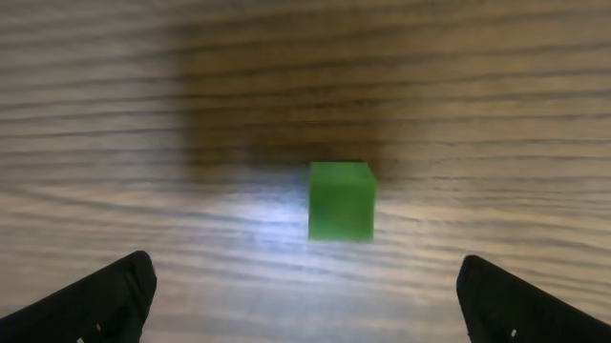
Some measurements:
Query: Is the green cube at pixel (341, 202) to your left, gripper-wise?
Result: nope
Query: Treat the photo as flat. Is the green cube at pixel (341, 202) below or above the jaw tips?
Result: above
